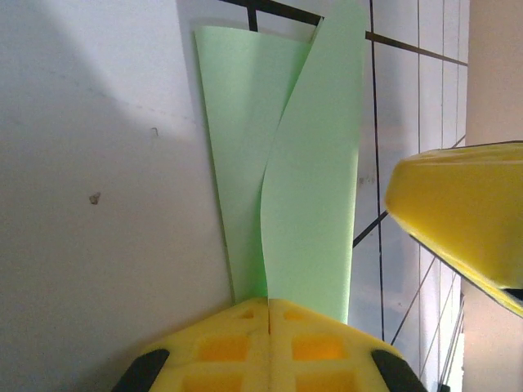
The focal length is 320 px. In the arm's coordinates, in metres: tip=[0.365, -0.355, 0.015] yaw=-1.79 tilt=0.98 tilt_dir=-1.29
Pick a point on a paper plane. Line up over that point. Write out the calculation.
Paper plane: pixel (310, 189)
Where the gripper would land: (245, 309)
Gap right in the picture ≈ 0.018 m
Gap up in the picture ≈ 0.037 m
Picture right, in the arm's axes = (cos(yaw), sin(yaw)) = (cos(-1.79), sin(-1.79)) = (-0.217, -0.976)
Picture up, in the arm's axes = (-sin(yaw), cos(yaw)) = (0.976, -0.217)
Move = gap right * picture right + gap up * picture up = 0.018 * (-0.217, -0.976) + 0.037 * (0.976, -0.217) = (0.032, -0.026) m
Target = tip + move = (0.365, -0.355) + (0.032, -0.026) = (0.397, -0.381) m
Distance to move = sqrt(0.032^2 + (-0.026)^2) = 0.041 m
Lined up already (within 0.02 m)? 0.041 >= 0.02, so no
